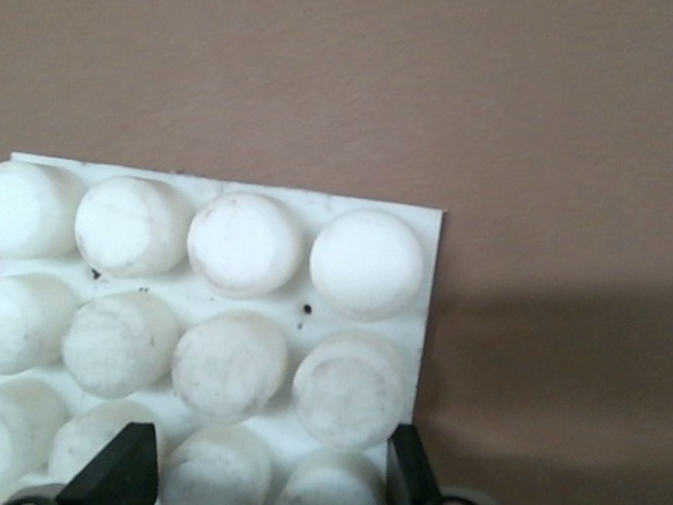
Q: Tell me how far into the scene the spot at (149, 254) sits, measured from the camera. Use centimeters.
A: Somewhere near 14.8cm.
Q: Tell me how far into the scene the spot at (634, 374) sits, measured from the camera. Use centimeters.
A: Somewhere near 15.6cm.
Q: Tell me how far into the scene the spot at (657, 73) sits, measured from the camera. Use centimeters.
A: Somewhere near 15.2cm.
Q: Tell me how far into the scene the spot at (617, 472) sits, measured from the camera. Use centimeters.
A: Somewhere near 15.7cm.
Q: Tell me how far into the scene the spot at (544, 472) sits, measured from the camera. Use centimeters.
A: Somewhere near 16.0cm.
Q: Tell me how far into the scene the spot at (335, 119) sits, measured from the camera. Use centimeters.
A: Somewhere near 16.6cm.
